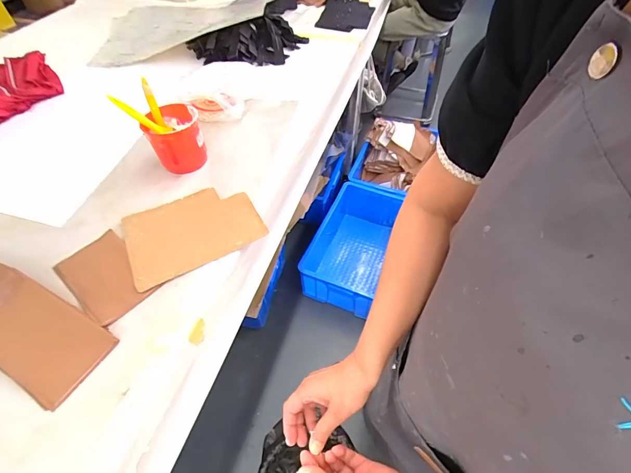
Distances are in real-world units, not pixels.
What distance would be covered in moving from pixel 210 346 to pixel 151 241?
0.230 m

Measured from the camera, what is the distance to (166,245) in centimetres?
63.9

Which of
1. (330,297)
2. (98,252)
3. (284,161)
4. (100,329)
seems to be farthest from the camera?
(330,297)

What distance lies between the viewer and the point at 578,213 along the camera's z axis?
0.505 feet

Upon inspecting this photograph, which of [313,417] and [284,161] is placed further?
[284,161]

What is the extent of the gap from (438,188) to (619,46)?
186 mm

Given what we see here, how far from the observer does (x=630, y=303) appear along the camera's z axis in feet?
0.445

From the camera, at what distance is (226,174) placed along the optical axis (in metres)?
0.753

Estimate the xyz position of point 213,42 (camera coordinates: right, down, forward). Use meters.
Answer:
(-0.331, -0.630, 1.099)

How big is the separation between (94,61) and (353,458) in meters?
1.452

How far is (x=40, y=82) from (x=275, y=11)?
84.6cm

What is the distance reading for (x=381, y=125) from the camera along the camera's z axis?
171.9 cm

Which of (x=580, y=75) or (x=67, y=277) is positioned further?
(x=67, y=277)

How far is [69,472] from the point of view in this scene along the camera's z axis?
0.424 meters

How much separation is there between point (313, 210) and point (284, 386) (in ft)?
2.368

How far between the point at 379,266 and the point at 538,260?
1.352 metres

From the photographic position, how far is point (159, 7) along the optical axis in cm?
146.6

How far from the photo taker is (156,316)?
54.7cm

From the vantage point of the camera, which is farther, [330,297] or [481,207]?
[330,297]

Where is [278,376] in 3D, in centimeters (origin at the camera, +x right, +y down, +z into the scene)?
(-13.9, 52.0, 125.4)

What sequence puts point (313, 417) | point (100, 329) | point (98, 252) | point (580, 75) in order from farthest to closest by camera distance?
point (98, 252) → point (100, 329) → point (313, 417) → point (580, 75)

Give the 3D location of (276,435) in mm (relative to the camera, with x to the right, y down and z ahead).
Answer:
(-107, 546, 928)

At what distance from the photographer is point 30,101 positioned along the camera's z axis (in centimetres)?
96.9
